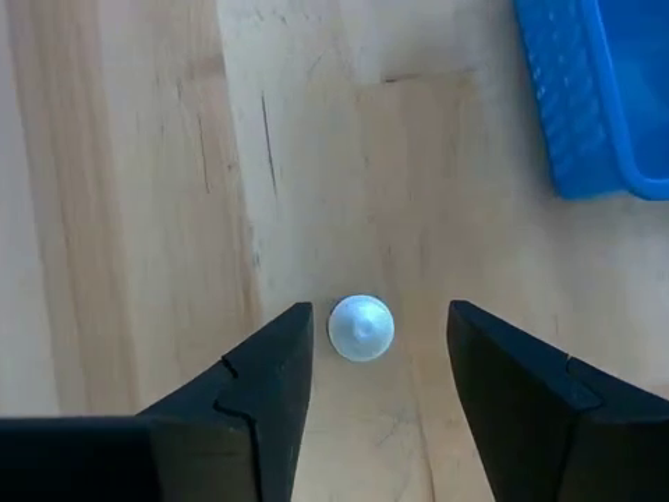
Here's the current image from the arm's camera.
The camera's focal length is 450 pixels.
Input: whats the distance to the small white-capped bottle at pixel (x=360, y=328) from the gripper fingers
Output: About 11mm.
Input: Is the blue tray at pixel (x=658, y=96) left or right of the robot hand?
Output: Right.
Input: Does the robot need to move its hand up or down, as its camera sees things, to point at the blue tray at pixel (x=658, y=96)?
Output: Up.
Input: Advance the TCP 100mm along its approach direction: would it remain short of the blue tray at pixel (x=658, y=96)?
Output: Nope.
